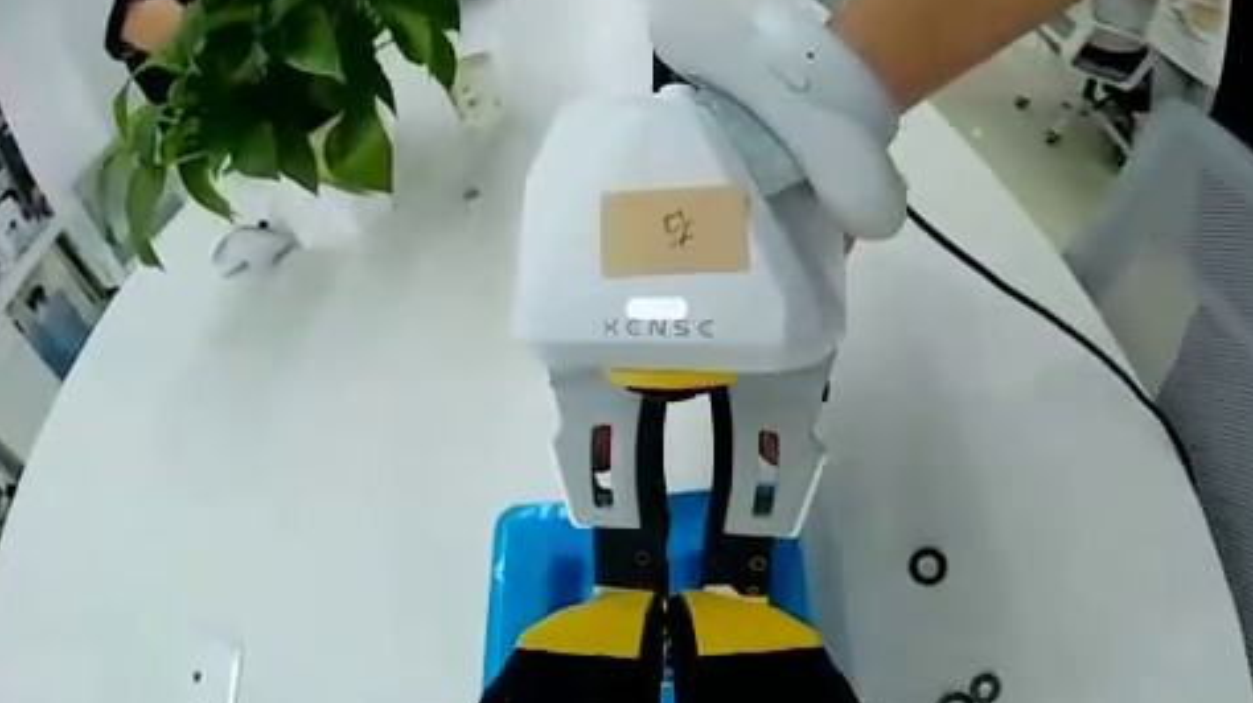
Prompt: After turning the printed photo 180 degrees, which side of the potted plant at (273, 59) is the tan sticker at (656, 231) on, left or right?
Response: Left

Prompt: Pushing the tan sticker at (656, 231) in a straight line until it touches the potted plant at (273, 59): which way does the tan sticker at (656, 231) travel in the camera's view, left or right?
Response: Left

